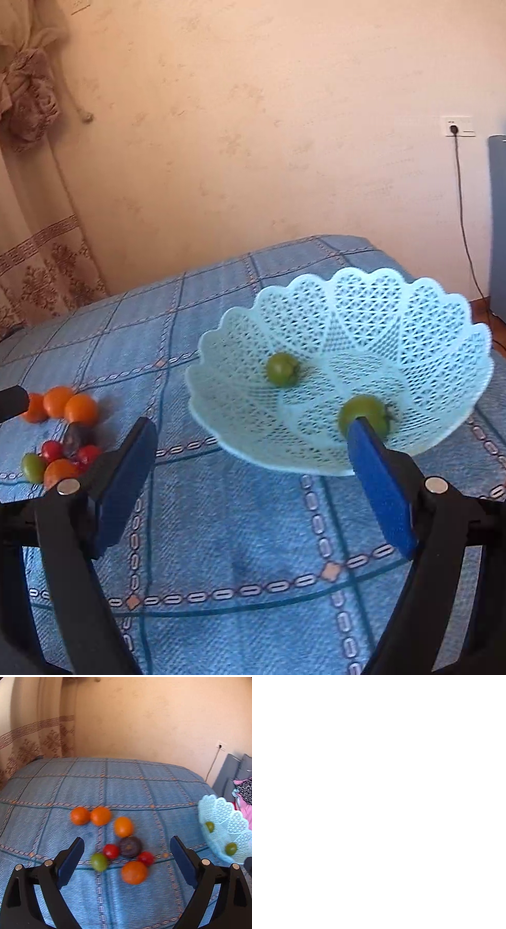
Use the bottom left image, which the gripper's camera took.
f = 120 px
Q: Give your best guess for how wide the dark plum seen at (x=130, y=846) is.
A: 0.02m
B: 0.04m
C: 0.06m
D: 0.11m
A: B
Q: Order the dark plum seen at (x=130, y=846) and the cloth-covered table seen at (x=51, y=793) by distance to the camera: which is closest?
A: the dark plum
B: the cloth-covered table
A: A
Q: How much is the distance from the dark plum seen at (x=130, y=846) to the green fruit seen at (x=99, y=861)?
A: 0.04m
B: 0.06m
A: B
